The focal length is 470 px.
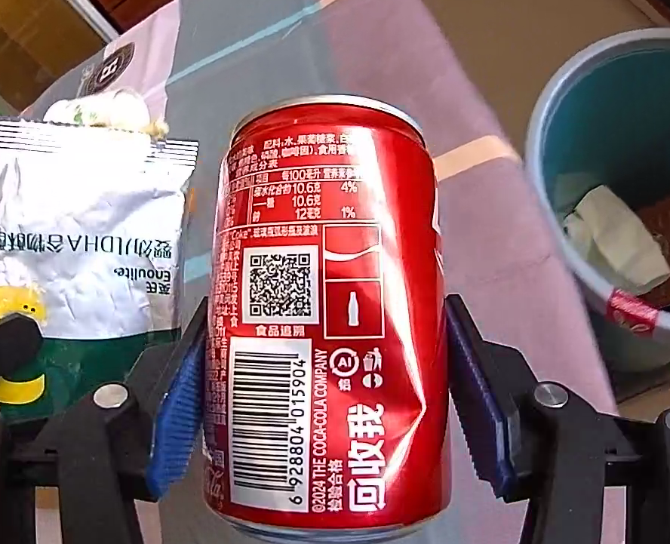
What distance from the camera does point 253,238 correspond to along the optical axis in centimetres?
9.7

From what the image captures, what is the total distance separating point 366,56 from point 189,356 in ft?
0.872

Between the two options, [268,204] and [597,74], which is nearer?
[268,204]

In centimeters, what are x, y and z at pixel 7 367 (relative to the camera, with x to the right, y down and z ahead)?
(-11.5, 3.9, 13.3)

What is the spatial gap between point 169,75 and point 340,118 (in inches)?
14.70

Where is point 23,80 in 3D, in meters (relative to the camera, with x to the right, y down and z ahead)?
(-0.797, -0.447, 0.904)

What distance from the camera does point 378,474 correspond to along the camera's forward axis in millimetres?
83

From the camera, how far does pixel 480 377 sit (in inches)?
3.42

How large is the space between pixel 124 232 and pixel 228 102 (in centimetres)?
22.1

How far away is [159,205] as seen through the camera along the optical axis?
0.157m

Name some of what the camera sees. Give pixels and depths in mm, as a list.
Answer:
- snack bag (60, 241): 141 mm
- can (330, 317): 89 mm
- crumpled tissue (614, 241): 379 mm

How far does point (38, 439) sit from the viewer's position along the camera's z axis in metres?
0.072

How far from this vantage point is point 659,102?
304 mm

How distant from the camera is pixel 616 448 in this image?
7.0cm

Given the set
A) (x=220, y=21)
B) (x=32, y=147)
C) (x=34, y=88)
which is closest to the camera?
(x=32, y=147)

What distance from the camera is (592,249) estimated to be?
0.390 m

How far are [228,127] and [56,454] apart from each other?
0.964 ft
